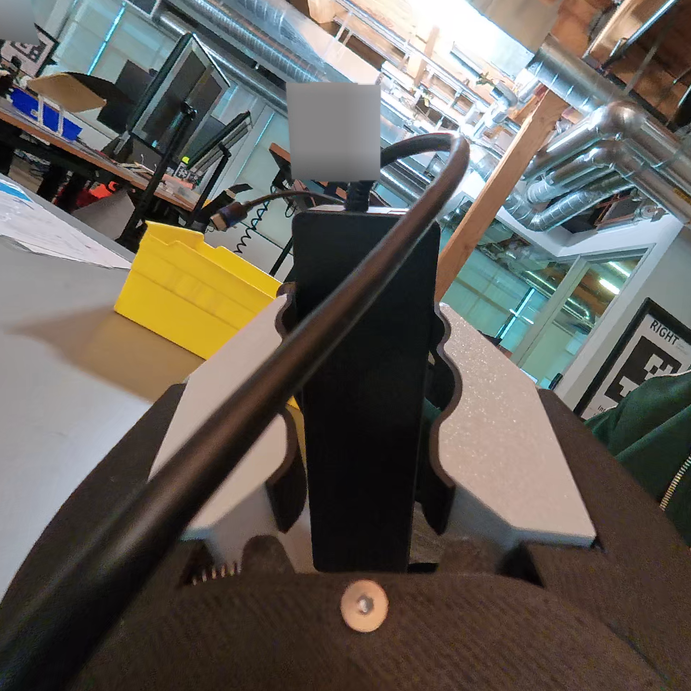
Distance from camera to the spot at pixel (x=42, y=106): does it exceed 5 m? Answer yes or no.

no

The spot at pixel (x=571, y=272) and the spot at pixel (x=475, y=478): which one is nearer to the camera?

the spot at pixel (x=475, y=478)

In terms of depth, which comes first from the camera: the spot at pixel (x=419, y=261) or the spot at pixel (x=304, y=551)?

the spot at pixel (x=419, y=261)

